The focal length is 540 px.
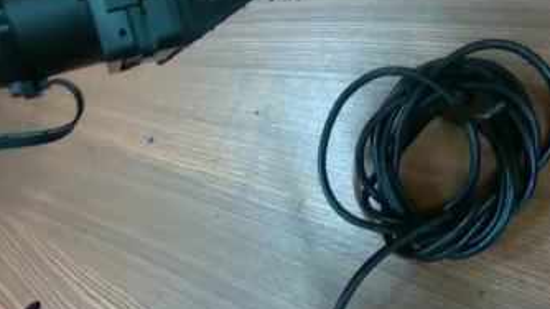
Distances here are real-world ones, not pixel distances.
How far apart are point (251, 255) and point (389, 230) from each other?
12.8 centimetres

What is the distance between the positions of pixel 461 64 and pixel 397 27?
0.087m

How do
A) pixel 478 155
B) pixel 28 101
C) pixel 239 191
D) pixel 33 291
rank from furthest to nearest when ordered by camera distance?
pixel 28 101, pixel 33 291, pixel 239 191, pixel 478 155

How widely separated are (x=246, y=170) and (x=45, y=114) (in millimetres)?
368

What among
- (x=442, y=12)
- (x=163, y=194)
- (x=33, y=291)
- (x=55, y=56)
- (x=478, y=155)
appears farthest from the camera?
(x=33, y=291)

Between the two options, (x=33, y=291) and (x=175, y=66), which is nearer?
(x=175, y=66)

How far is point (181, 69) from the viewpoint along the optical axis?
525mm

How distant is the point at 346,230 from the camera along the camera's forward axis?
0.356 m

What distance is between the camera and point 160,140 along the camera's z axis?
515mm

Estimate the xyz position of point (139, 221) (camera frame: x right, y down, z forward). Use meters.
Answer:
(-0.125, 0.062, 0.503)

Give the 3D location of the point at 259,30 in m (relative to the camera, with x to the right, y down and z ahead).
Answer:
(-0.013, -0.109, 0.470)

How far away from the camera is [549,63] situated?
0.300m

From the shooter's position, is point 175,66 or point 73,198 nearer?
point 175,66

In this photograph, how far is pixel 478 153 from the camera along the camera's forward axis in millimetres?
288

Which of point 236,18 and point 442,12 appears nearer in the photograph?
point 442,12

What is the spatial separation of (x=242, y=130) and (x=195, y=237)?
0.319ft

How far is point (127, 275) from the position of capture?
1.615 feet

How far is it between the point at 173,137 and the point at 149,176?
1.77 inches

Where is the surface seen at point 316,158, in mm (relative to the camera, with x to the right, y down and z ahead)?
(31, 3, 390)

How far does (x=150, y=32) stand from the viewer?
21.0 centimetres

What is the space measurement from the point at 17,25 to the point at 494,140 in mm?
234

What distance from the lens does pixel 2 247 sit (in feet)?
2.159

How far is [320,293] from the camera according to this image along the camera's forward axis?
357 mm
